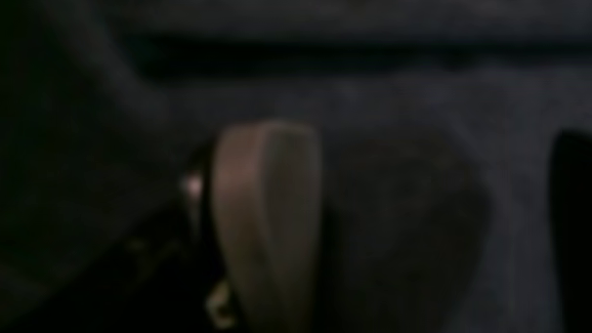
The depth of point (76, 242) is 0.13 m.
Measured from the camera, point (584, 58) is 0.13 m away.
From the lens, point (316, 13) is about 0.14 m away.
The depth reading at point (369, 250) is 0.11 m.
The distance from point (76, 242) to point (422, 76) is 0.08 m.
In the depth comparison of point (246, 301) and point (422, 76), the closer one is point (246, 301).
